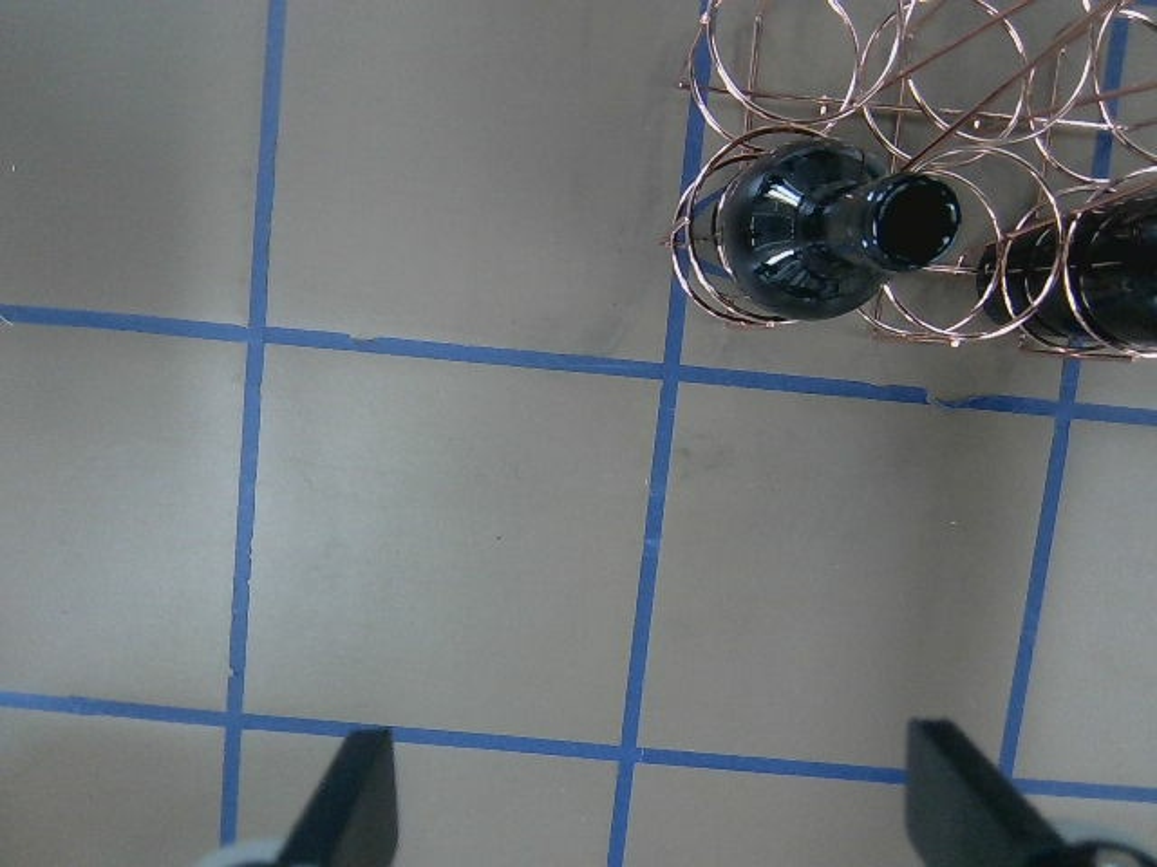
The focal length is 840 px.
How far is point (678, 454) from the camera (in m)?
0.503
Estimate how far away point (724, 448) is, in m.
0.503
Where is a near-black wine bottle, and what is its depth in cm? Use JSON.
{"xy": [808, 230], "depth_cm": 29.4}
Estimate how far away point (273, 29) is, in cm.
47.3
